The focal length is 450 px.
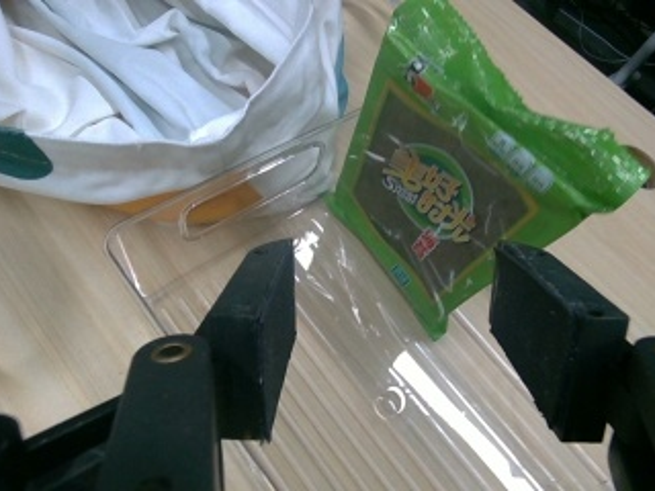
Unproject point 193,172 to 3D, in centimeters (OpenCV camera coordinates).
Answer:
(-6.0, -3.3, 20.3)

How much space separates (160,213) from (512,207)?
0.616 feet

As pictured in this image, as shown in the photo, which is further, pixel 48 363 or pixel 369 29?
pixel 369 29

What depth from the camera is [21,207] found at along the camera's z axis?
0.27 metres

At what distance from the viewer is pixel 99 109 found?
286 millimetres

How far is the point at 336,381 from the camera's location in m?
0.25

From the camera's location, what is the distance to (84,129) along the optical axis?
28.0 centimetres

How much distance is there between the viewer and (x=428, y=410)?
0.814 feet

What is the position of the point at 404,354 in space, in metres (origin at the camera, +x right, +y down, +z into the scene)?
(0.046, 0.065, 0.261)

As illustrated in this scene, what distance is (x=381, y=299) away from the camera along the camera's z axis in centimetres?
27.5

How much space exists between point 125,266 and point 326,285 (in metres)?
0.12

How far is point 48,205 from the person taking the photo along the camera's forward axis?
26.8 centimetres

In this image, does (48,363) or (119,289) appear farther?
(119,289)

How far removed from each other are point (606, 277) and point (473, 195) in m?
0.19

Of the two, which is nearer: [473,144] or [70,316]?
[473,144]

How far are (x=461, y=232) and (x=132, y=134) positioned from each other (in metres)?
0.20

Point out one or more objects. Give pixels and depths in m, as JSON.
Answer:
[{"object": "packet", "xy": [445, 193], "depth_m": 0.205}]

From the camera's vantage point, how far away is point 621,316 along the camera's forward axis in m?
0.07
